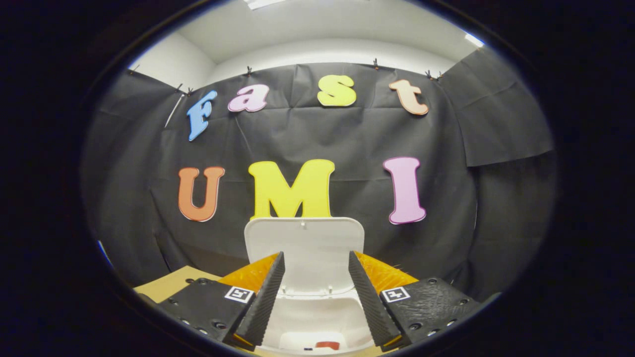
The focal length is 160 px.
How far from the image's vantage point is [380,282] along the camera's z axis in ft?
0.273

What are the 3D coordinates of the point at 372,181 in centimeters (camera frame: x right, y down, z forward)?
(20.4, -0.8, 58.5)

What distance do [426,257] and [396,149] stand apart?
0.577 metres

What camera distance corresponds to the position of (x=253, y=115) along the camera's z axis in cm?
64.3

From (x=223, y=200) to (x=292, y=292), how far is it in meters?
0.527

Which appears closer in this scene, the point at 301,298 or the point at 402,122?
the point at 301,298

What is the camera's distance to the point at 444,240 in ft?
1.732

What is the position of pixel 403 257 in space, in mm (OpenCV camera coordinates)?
(361, 358, 546)

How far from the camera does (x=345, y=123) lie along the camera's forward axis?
2.057ft

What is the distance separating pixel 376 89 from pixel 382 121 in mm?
229

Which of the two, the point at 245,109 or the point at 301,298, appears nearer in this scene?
the point at 301,298

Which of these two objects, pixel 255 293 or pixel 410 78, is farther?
pixel 410 78

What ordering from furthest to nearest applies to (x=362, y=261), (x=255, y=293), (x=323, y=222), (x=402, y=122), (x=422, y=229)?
1. (x=402, y=122)
2. (x=422, y=229)
3. (x=323, y=222)
4. (x=362, y=261)
5. (x=255, y=293)

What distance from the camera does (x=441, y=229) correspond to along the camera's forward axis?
54.0cm

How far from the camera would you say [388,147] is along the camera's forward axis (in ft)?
1.962

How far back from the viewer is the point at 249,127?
0.634 metres

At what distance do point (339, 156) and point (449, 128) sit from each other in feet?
2.022

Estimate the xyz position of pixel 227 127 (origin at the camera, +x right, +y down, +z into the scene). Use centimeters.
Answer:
(-44.5, -30.9, 63.7)

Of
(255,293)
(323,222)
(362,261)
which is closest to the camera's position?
(255,293)

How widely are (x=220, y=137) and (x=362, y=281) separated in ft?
2.669

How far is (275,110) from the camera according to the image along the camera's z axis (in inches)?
25.42

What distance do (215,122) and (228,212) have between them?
1.748 feet

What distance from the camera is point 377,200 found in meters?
0.570
